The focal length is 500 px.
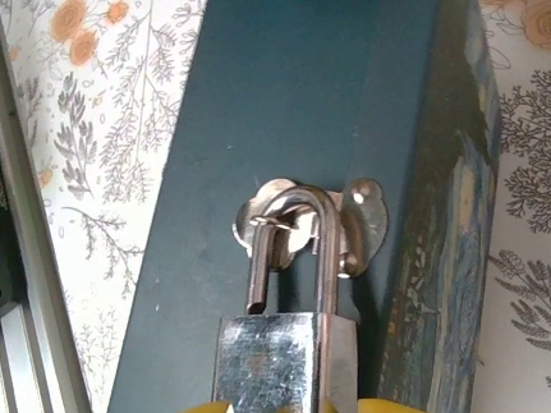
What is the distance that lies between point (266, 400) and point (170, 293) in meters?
0.05

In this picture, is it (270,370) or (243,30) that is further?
(243,30)

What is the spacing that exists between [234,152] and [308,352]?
6.3cm

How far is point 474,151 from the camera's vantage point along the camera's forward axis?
0.17m

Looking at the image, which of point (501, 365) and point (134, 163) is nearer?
point (501, 365)

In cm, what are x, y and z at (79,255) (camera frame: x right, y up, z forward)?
(-13.0, -3.3, 33.3)

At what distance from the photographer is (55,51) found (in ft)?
1.35

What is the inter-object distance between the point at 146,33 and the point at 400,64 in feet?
0.95

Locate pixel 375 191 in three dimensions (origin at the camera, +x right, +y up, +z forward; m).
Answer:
(0.022, 0.003, 0.112)

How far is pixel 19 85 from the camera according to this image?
16.66 inches

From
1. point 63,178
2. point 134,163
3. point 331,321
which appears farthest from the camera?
point 63,178

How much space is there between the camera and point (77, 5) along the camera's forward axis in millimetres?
417

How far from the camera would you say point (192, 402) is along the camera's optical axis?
0.12 metres

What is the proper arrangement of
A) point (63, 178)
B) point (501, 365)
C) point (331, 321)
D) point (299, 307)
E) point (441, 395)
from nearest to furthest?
point (331, 321), point (299, 307), point (441, 395), point (501, 365), point (63, 178)

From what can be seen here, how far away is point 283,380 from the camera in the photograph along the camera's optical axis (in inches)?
3.73

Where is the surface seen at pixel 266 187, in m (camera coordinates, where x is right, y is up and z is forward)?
(-0.002, 0.005, 0.125)

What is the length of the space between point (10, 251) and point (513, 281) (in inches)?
12.77

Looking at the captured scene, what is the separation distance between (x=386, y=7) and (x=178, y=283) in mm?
89

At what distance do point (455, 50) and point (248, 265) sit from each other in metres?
0.08

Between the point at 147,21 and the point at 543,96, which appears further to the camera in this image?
the point at 147,21

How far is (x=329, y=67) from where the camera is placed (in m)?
0.13

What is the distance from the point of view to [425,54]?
0.12 meters

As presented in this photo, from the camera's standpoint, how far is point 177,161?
0.15 metres
